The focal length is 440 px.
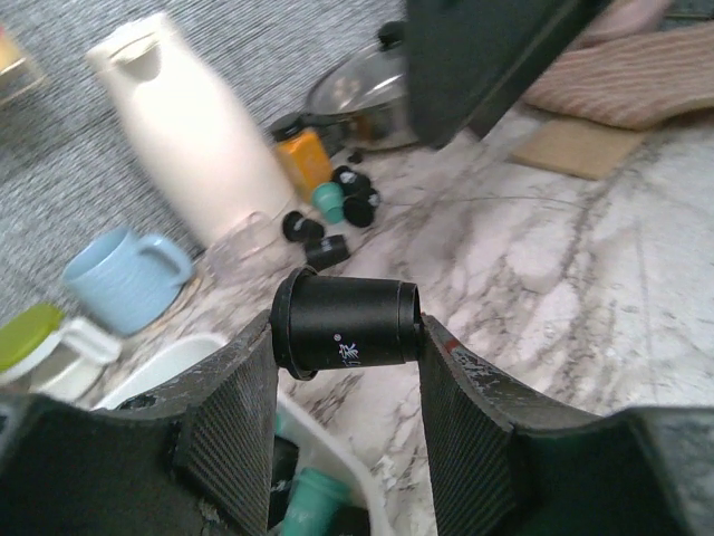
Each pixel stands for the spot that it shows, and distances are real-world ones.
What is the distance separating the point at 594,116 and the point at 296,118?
301 millimetres

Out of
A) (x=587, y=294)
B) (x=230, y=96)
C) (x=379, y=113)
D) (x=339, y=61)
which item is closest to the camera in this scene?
(x=587, y=294)

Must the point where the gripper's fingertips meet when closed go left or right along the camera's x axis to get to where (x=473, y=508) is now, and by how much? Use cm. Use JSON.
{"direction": "right", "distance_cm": 2.6}

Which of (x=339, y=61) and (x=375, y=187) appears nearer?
(x=375, y=187)

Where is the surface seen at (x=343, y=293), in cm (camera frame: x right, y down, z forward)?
(-0.4, 0.7, 13.4)

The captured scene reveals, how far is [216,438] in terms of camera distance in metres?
0.07

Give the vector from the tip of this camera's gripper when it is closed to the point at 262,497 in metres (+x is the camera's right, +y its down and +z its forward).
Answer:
(-0.016, 0.037, -0.045)

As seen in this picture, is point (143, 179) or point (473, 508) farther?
point (143, 179)

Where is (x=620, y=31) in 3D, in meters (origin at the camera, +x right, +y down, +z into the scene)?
(0.291, -0.261, 0.475)

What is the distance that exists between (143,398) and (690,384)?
27.1 centimetres

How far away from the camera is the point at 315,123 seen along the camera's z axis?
52.1 cm

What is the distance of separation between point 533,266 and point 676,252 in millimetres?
92

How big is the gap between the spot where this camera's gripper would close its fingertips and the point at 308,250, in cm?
27.8

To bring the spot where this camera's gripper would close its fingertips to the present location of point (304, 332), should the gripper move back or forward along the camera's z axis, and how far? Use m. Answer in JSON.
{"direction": "back", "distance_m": 0.019}

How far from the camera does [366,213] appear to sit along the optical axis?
1.477 ft

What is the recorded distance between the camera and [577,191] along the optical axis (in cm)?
37.8

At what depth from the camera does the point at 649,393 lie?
9.39 inches

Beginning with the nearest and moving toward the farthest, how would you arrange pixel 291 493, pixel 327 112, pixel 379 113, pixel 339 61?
1. pixel 291 493
2. pixel 379 113
3. pixel 327 112
4. pixel 339 61

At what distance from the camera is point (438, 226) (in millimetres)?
419

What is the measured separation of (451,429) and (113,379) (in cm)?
45.3

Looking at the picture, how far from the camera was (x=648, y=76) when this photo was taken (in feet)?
1.36

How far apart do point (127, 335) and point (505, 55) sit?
0.50 metres

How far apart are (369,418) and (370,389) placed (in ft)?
0.07

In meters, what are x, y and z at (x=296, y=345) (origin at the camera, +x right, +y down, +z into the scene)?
(-0.018, 0.023, 0.131)

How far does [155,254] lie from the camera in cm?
46.4

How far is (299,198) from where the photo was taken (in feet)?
1.78

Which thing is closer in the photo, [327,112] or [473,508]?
[473,508]
